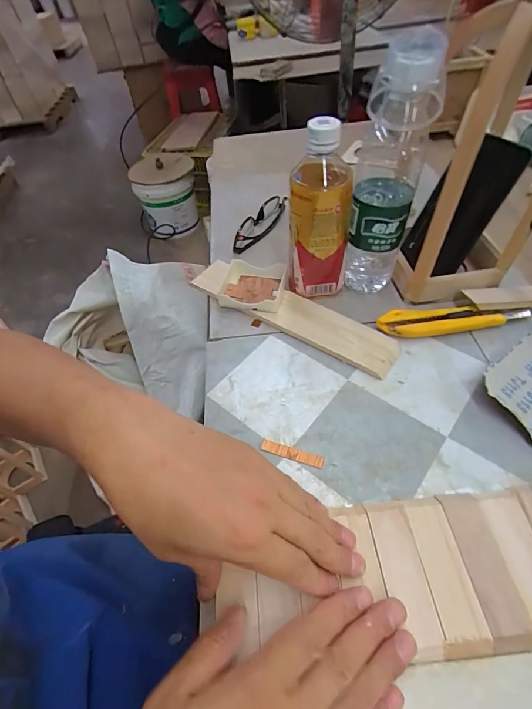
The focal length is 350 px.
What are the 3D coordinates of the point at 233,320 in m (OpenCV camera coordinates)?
(-0.040, -0.041, 0.432)

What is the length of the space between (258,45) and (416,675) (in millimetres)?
1870

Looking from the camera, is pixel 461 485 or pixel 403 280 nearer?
pixel 461 485

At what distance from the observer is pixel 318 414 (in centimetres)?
34.7

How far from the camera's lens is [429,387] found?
13.99 inches

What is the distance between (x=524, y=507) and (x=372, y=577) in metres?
0.133

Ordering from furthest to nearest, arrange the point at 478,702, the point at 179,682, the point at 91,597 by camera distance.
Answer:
the point at 91,597 > the point at 478,702 > the point at 179,682

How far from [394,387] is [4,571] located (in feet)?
1.377

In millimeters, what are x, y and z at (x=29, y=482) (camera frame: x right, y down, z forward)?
(-687, 372, 1029)

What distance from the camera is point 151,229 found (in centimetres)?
178.4

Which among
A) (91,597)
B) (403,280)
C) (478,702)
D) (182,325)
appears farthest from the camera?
(182,325)

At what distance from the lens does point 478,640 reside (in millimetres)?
229

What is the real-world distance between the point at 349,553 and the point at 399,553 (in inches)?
1.61

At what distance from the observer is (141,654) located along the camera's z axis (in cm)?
32.5

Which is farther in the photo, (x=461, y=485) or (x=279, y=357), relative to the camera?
(x=279, y=357)

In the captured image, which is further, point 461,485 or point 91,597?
point 91,597

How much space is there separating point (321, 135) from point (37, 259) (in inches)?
86.14

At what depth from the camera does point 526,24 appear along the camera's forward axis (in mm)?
258

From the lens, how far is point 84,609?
32.8 cm

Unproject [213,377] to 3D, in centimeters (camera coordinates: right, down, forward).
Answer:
(-5.7, 2.5, 38.5)

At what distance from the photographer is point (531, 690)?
21.8 centimetres

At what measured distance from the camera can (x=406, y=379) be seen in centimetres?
36.6

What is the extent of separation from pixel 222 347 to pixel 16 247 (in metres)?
2.138
